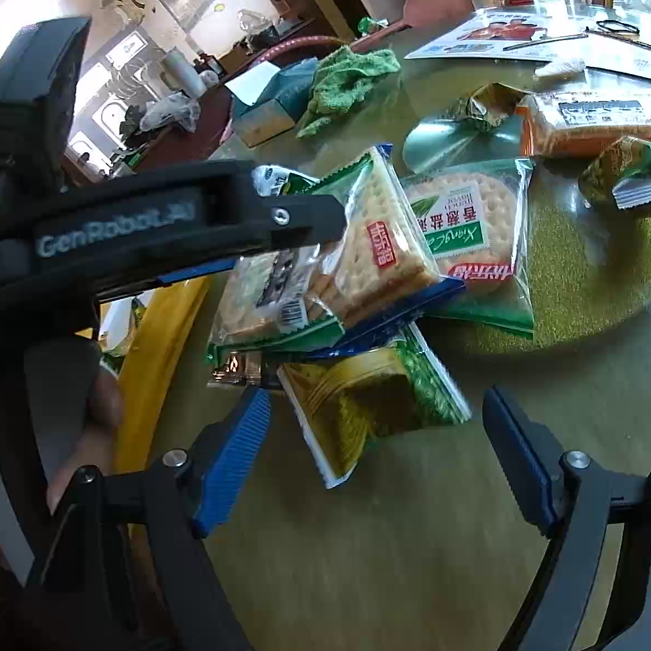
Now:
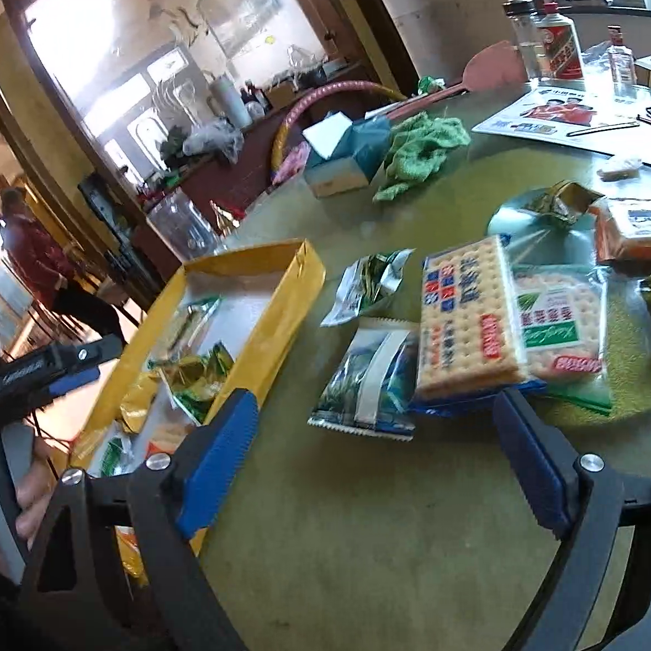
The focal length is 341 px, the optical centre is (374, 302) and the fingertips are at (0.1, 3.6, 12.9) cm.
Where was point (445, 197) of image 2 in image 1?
[370, 124]
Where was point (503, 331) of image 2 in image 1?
[391, 237]
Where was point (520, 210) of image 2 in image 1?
[438, 121]
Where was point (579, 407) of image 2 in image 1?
[493, 328]
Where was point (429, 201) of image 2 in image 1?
[354, 131]
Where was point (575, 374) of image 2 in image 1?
[479, 284]
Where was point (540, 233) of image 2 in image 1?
[463, 142]
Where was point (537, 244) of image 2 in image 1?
[459, 154]
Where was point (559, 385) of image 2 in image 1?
[463, 301]
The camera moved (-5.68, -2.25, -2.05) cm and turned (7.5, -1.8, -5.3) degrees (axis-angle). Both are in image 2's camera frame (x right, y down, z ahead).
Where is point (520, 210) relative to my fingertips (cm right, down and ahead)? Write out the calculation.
Same point in image 1: (438, 121)
Lens distortion: too large to triangulate
Depth ≈ 25.6 cm
Right of the camera ≈ 12.1 cm
Down from the camera ≈ -7.6 cm
From the fingertips = (right, down, depth) − fingertips = (12.1, -7.6, 25.6) − (0.1, 3.6, 12.9) = (12.0, -11.2, 12.7) cm
Is that point where the fingertips would close? no
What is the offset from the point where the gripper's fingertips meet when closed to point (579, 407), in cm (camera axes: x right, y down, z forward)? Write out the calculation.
Same point in image 1: (493, 328)
Lens distortion: too large to triangulate
Depth ≈ 15.7 cm
Right of the camera ≈ 11.4 cm
Down from the camera ≈ 5.8 cm
From the fingertips = (right, down, depth) − fingertips = (11.4, 5.8, 15.7) − (0.1, 3.6, 12.9) = (11.3, 2.2, 2.8) cm
Is that point where the fingertips would close? no
